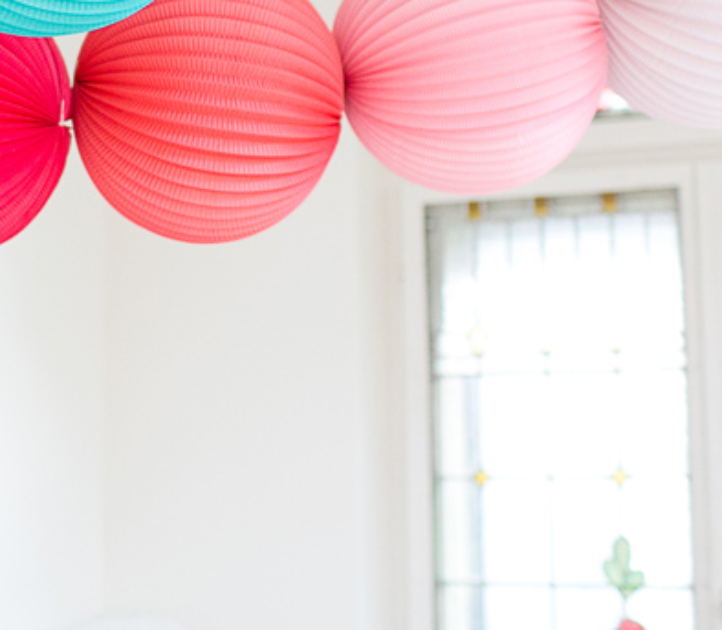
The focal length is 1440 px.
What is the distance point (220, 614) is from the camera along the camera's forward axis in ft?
11.6

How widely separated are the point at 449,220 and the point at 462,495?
664 millimetres

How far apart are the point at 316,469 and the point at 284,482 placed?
0.09m

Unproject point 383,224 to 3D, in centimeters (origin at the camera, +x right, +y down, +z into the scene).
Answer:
(6, -23, 361)

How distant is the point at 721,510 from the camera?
325 cm

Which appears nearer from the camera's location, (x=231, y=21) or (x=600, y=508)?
(x=231, y=21)

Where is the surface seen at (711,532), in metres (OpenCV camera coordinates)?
(0.78, 0.48, 3.25)

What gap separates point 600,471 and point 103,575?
1.25 metres

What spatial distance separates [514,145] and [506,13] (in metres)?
0.16

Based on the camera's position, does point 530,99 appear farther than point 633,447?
No

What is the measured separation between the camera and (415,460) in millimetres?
3511

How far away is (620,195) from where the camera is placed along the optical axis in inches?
134

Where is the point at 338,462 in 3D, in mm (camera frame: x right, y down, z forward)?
(-53, 344, 3457)

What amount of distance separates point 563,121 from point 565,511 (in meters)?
1.81

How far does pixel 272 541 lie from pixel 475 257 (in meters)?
0.83

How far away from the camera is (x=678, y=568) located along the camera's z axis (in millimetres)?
3312

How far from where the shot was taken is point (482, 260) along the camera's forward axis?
11.5 feet

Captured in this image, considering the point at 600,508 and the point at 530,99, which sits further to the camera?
the point at 600,508

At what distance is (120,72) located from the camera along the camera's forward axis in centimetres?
175

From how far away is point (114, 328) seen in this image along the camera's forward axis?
371cm

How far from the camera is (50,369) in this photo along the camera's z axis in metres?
3.50
